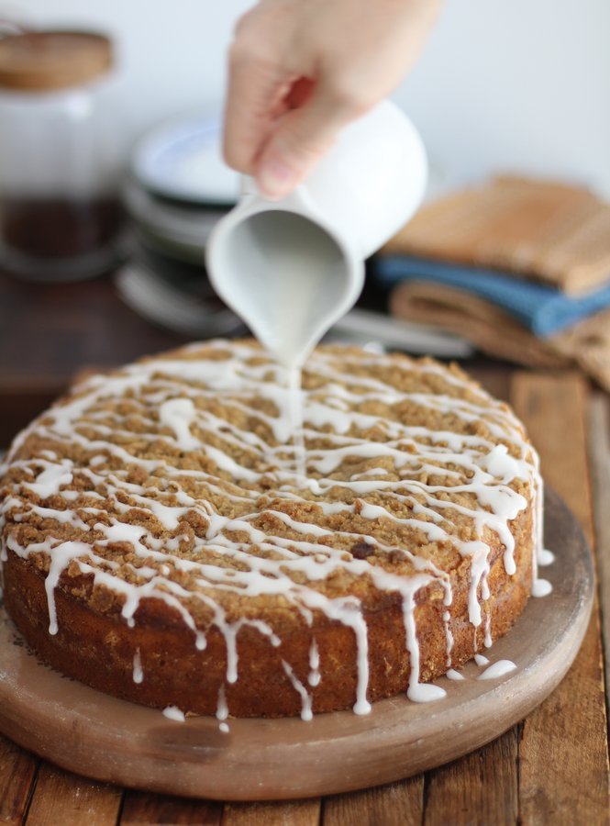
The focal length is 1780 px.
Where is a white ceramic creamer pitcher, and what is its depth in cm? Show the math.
Location: (318, 235)
Edges: (245, 321), (412, 125)
Size in pixels = √((412 - 245)² + (321 - 125)²) = 257 px
Actual size ≈ 9.0 cm
Distance from the camera = focal length × actual size / size in pixels = 1780 × 9.0 / 257 = 62.3 cm
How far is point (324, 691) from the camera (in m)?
0.57
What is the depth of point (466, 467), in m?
0.62
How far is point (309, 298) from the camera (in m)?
0.64
